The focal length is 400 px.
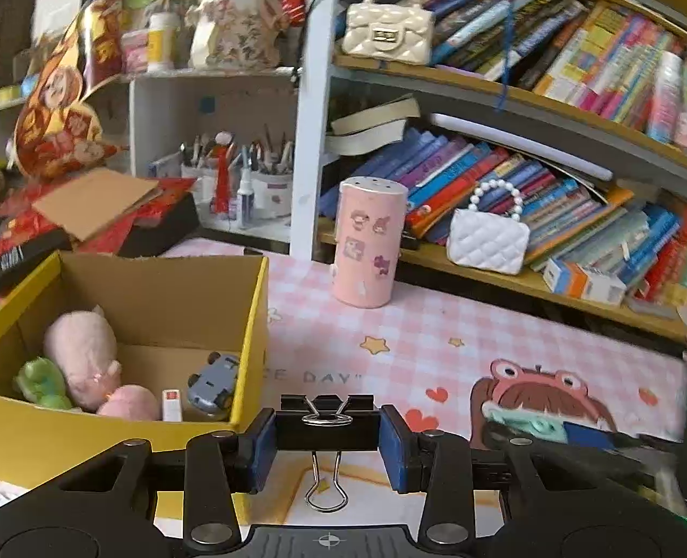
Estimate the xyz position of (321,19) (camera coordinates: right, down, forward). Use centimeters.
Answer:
(-2.9, -38.7, 50.6)

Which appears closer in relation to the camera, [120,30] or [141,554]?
[141,554]

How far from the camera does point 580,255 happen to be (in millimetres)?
626

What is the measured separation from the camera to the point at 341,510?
28.1cm

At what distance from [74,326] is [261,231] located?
0.482 m

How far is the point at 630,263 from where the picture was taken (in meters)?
0.604

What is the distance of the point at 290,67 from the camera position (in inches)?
25.36

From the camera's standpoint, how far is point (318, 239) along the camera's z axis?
684 millimetres

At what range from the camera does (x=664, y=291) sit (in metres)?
0.623

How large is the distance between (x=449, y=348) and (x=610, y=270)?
0.388 m

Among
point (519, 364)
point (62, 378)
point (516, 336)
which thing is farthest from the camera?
point (516, 336)

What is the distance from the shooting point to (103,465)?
74 millimetres

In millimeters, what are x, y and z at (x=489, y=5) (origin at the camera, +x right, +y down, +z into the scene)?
(227, -433, 492)

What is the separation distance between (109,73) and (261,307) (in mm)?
717

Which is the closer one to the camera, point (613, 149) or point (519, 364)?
point (519, 364)

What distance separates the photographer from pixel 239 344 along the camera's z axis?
428 millimetres

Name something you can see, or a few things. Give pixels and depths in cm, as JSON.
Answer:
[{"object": "pink checked mat", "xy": [438, 335], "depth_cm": 52.3}, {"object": "pink plush", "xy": [80, 349], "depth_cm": 30.4}, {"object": "pink cylinder", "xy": [369, 243], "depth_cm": 51.9}, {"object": "black binder clip", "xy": [328, 424], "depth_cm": 12.4}, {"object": "green toy", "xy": [40, 381], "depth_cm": 26.9}, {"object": "small grey car", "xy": [214, 386], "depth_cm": 32.7}]

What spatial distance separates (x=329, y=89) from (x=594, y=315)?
1.957ft
